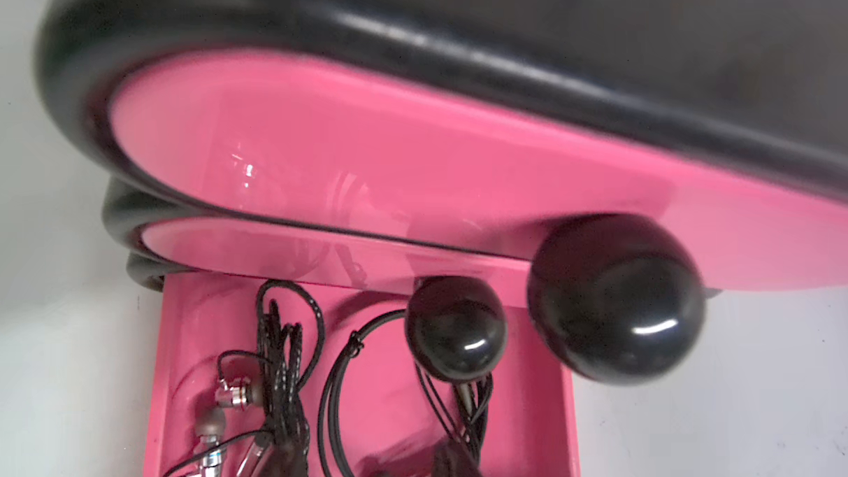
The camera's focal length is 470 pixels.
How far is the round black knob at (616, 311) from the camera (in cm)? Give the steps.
Physical size ≈ 2.7 cm
Endpoints: (616, 215), (616, 382)
Size in pixels = 382 - 215 = 167 px
Depth = focal length · physical size / size in pixels = 470 · 2.7 / 167 = 7.6 cm
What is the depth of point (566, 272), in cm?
8.4
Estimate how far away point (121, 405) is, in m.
0.186
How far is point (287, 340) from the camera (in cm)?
19.7
